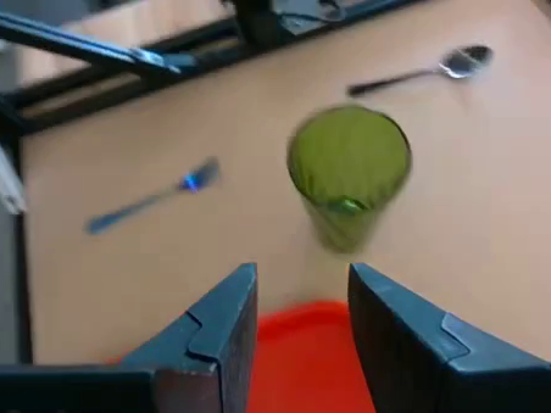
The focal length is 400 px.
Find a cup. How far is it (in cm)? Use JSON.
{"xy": [348, 165], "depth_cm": 37.2}
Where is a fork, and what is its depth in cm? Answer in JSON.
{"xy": [150, 199], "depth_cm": 51.5}
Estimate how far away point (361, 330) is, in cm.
9.5
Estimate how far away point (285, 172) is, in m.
0.50
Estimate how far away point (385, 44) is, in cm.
55.9
